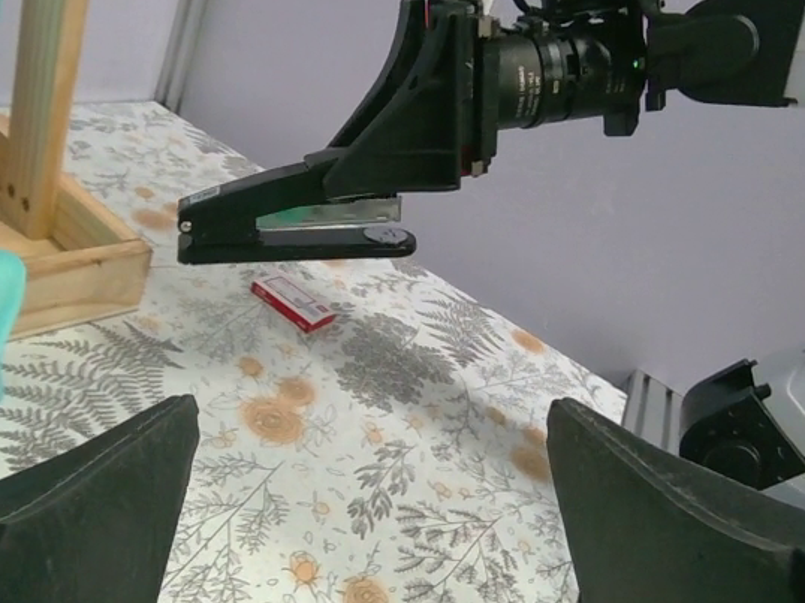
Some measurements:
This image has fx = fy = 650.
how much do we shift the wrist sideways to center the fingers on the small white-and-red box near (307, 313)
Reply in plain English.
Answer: In the left-right direction, the small white-and-red box near (307, 313) is displaced from the claw by 6 centimetres to the left.
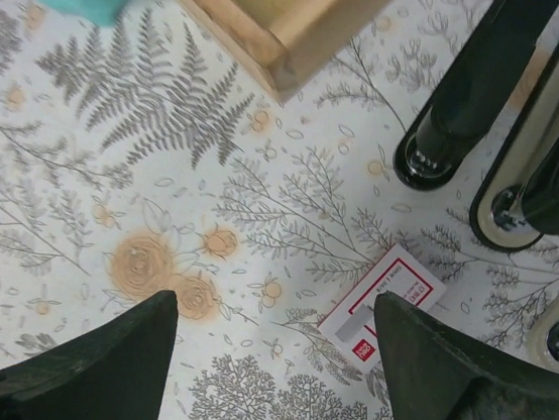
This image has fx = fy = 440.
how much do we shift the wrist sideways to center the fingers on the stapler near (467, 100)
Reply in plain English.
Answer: In the left-right direction, the stapler near (467, 100) is displaced from the claw by 9 centimetres to the right.
